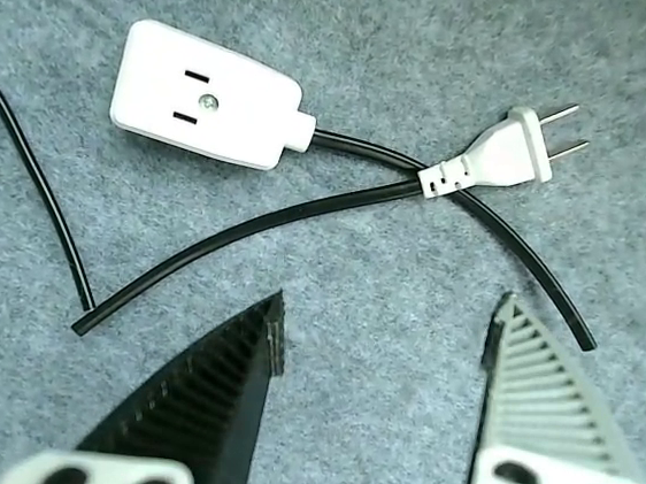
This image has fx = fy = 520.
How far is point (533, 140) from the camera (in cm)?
15.5
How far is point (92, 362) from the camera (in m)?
0.199
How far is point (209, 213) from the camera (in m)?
0.177
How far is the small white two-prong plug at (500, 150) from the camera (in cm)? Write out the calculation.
Actual size ~ 2.0 cm
Edges: (497, 124), (506, 186)
Size in the image = sqrt((506 - 497)**2 + (186 - 124)**2) = 63 px
Distance = focal length * actual size / size in the image = 520 * 2.0 / 63 = 16.5 cm
